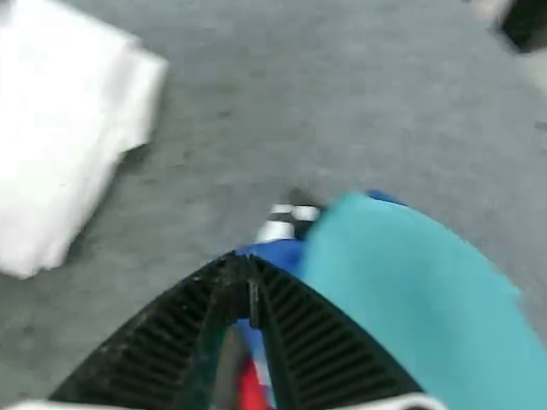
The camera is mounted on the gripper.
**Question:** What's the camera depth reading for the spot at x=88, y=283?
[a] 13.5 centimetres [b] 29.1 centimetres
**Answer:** b

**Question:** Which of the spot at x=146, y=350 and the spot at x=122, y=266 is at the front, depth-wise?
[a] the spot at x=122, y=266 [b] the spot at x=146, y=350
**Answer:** b

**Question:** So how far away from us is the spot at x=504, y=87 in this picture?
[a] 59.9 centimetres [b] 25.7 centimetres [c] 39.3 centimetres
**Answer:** c

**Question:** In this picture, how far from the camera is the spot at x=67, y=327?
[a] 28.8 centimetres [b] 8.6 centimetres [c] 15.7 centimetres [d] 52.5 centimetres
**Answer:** a

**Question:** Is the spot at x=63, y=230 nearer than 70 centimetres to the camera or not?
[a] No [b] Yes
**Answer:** b

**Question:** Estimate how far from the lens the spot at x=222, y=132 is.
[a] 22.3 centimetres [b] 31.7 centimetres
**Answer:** b

